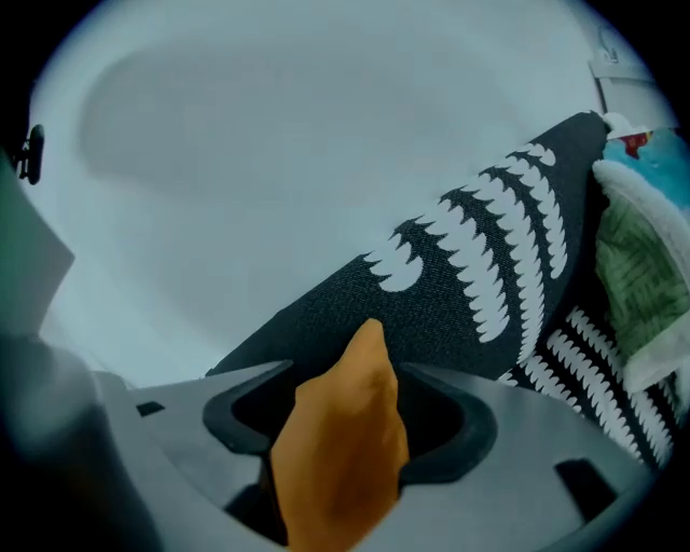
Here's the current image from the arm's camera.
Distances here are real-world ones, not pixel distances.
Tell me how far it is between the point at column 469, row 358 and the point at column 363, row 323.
5.3 inches.
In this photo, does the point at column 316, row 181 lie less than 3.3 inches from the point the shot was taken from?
No.
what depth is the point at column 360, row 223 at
7.1 inches.
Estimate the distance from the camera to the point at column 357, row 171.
6.1 inches.
